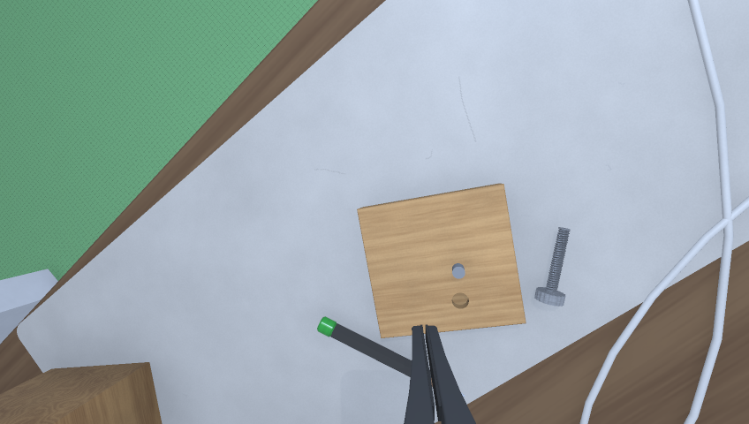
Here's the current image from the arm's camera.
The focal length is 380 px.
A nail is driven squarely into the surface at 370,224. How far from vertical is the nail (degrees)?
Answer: 0°
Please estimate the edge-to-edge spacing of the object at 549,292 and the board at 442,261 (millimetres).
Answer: 7 millimeters
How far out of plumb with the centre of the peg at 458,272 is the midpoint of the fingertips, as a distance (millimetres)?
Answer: 14 millimeters
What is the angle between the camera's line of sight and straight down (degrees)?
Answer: 12°
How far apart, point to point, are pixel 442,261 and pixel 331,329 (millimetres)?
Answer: 78 millimeters
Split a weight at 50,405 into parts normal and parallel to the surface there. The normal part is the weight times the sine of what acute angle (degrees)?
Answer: 0°
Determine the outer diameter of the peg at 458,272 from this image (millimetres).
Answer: 6 millimeters
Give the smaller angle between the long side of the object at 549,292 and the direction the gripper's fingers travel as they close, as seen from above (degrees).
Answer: 79°
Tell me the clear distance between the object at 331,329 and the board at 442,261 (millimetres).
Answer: 8 millimeters
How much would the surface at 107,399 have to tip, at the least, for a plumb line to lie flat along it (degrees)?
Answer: 0°
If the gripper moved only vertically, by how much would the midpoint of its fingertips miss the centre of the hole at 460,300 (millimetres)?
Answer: 25 millimeters
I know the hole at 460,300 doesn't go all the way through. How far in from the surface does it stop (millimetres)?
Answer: 6 millimeters
